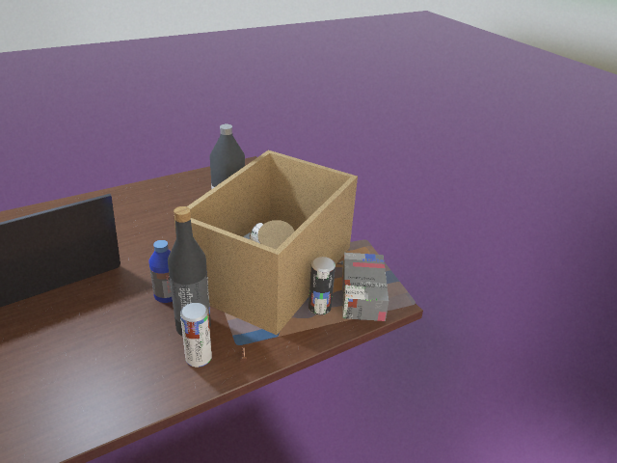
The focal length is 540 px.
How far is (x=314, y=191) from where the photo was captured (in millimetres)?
1411

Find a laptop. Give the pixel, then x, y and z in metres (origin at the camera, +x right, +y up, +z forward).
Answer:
[57, 248], at (-0.559, -0.038, 1.205)

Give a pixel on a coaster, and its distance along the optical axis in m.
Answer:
[275,233], 1.284 m

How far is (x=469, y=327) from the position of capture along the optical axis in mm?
2140

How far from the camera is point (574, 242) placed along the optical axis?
2.669 m

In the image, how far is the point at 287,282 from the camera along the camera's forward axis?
1.146 m

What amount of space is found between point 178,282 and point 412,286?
4.726ft

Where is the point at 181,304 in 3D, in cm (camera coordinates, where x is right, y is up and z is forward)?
(-26.0, -15.0, 111.2)

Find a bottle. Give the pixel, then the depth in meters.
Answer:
(160, 272), 1.202 meters

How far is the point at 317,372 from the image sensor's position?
191.4 centimetres

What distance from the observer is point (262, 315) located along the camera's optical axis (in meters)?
1.175

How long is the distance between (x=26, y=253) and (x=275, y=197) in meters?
0.624

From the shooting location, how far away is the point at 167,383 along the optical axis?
1.064 m

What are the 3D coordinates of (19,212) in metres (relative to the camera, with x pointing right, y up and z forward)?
(-0.815, 0.053, 1.529)

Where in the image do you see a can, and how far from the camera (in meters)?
[196, 334], 1.044 meters

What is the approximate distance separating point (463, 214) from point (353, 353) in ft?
3.890

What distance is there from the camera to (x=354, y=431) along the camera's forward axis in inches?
67.87

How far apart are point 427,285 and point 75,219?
156.8 cm

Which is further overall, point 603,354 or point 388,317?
point 603,354

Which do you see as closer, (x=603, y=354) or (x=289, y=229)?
(x=289, y=229)
